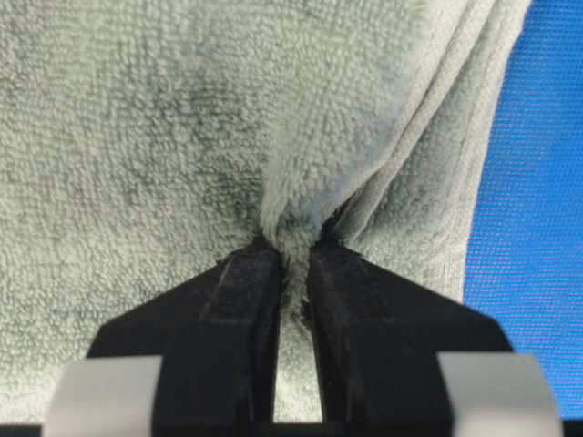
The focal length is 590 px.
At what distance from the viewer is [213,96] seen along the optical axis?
0.456 ft

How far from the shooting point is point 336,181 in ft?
0.452

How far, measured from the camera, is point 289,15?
0.433ft

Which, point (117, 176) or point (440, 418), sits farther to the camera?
point (117, 176)

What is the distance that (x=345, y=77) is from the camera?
132 millimetres

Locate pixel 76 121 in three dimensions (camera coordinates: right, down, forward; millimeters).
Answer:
(-49, -25, 138)

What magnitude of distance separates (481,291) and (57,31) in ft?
0.431

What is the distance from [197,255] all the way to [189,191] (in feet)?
0.057

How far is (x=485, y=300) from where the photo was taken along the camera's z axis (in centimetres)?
17.4

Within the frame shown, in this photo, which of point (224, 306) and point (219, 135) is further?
point (219, 135)

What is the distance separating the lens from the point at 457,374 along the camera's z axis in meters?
0.079

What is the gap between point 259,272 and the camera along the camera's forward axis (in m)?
0.117

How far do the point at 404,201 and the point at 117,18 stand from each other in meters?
0.081

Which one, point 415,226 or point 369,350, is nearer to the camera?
point 369,350

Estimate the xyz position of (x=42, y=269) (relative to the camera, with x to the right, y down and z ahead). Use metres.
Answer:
(-0.063, 0.011, 0.152)

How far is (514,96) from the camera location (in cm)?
15.2

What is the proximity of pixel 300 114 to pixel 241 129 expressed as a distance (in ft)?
0.050

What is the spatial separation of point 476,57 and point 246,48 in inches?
2.16

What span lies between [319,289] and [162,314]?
0.146 feet

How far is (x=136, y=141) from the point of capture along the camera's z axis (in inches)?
5.50

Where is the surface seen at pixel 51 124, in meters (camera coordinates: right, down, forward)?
(-0.056, -0.024, 0.139)
